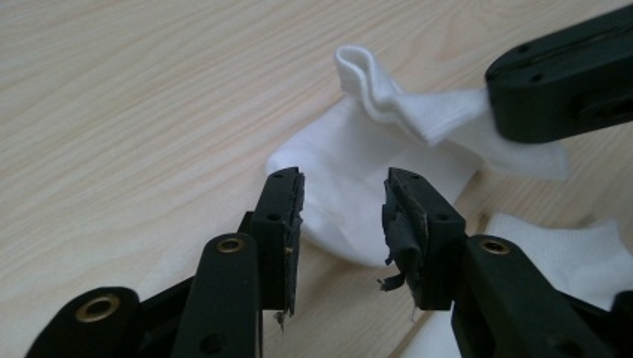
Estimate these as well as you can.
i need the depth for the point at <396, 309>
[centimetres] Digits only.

13.1

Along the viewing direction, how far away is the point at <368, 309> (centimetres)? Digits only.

13.1

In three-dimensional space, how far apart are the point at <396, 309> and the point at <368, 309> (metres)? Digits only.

0.012

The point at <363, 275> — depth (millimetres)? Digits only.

138

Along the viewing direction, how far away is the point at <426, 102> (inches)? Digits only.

4.2

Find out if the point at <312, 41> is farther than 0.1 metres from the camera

Yep

